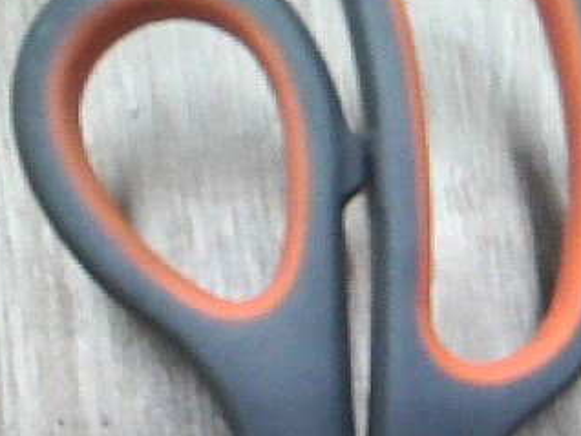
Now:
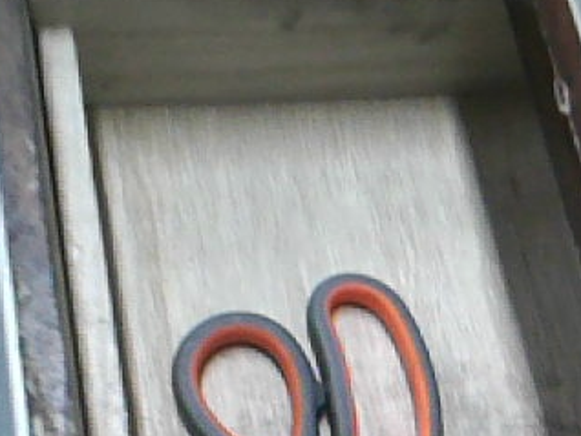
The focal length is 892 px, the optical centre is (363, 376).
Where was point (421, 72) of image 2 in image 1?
out of view
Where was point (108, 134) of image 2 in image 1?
out of view
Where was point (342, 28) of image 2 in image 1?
out of view
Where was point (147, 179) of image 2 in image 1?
out of view
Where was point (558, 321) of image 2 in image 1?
out of view
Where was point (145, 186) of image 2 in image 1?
out of view
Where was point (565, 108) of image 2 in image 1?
out of view
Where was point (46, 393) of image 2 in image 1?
out of view
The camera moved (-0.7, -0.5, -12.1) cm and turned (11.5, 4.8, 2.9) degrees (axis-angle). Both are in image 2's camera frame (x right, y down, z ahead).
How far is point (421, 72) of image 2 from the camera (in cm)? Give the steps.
In image 1: out of view, so can't triangulate
Estimated depth ≈ 29.6 cm
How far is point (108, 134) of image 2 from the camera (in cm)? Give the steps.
In image 1: out of view, so can't triangulate
Estimated depth ≈ 27.7 cm
